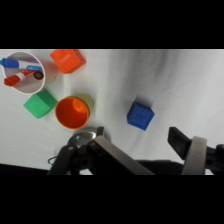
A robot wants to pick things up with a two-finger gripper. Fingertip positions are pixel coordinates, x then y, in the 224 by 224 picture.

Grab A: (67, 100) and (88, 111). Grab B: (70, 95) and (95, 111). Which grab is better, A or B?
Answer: B

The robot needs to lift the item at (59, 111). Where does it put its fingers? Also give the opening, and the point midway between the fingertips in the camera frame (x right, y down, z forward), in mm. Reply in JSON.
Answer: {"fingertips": [[73, 92], [93, 114]], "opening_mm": 90, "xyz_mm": [-90, -30, 373]}

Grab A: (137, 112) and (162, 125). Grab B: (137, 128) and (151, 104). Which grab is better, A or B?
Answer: B

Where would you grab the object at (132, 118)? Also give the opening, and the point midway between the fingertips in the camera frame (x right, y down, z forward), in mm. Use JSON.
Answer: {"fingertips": [[134, 127], [146, 102]], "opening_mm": 84, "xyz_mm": [82, 6, 355]}

